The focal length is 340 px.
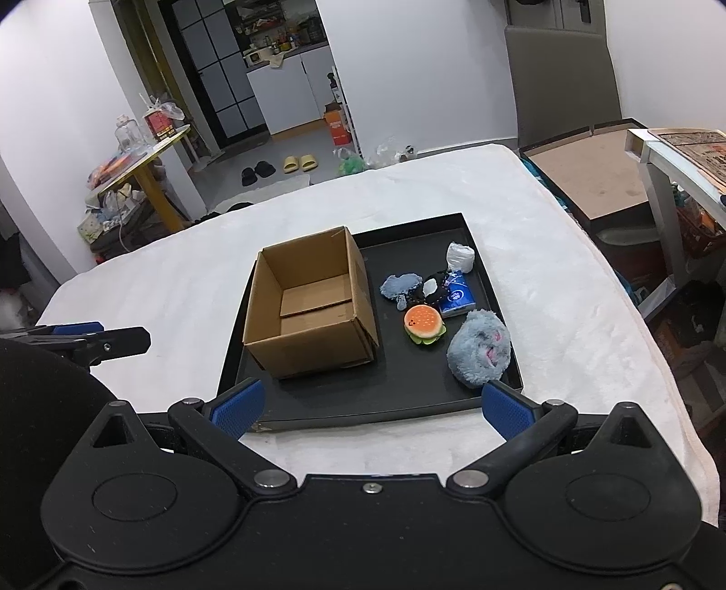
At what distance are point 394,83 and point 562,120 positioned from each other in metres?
1.00

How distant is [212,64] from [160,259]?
2864 mm

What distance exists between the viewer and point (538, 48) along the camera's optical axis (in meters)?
0.65

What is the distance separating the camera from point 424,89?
1.48m

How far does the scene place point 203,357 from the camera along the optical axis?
0.56 meters

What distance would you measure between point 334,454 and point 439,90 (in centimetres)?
172.1

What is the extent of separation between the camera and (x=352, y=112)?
1552 mm

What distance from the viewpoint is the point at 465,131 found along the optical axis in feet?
5.44

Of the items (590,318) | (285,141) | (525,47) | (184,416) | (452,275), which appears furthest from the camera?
(285,141)

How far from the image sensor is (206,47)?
7.643 feet

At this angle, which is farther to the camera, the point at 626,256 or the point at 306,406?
the point at 626,256

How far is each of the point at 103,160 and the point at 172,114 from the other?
886 millimetres

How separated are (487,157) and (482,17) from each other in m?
1.14

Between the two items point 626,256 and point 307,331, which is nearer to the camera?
point 307,331

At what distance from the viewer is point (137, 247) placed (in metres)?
1.43

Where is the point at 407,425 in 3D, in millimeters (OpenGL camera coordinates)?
(45, -154, -392)

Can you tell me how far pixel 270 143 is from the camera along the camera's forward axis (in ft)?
8.86

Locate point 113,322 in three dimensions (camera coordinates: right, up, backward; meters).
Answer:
(-0.697, -0.063, -0.722)

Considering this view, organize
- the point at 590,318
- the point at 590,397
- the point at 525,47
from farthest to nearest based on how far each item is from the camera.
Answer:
the point at 525,47 > the point at 590,318 > the point at 590,397

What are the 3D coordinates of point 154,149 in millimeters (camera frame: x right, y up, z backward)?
(-835, 579, -1018)

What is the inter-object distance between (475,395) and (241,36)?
344.8 centimetres

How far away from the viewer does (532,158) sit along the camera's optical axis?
28.33 inches

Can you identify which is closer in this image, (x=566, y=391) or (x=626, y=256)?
(x=566, y=391)
